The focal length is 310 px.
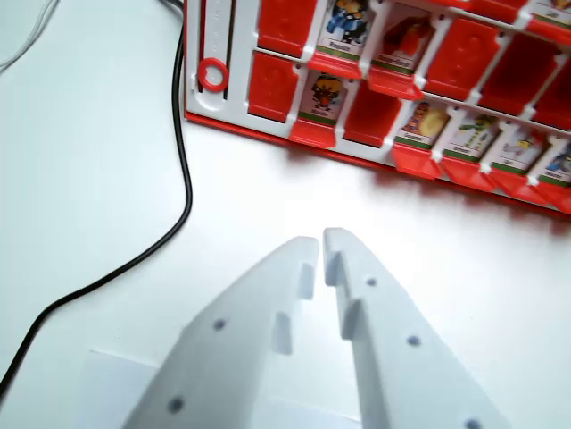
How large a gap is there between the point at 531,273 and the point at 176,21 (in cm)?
30.2

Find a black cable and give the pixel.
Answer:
[182, 169]

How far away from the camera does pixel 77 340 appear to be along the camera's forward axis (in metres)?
0.193

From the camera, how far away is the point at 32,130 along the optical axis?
20.8cm

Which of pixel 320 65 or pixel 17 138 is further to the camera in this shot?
pixel 17 138

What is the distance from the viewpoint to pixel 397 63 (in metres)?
0.170

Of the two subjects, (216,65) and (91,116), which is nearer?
(216,65)

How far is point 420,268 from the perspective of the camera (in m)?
0.207

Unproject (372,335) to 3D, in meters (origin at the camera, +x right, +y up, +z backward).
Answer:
(0.016, -0.026, -0.061)

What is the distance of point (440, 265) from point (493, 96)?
0.353 feet

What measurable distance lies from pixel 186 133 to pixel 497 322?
0.244 m

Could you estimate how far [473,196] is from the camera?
0.214 metres

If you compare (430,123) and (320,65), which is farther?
(430,123)

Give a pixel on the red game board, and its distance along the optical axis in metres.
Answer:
(267, 121), 0.198 metres

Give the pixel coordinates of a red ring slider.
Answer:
(212, 73)

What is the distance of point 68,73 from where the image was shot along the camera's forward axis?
0.700ft

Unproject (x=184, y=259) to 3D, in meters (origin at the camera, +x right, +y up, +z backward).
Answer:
(-0.068, -0.035, -0.202)

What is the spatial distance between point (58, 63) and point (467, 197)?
0.981 ft

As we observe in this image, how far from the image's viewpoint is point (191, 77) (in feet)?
0.603

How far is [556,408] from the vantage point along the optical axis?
19.8 cm
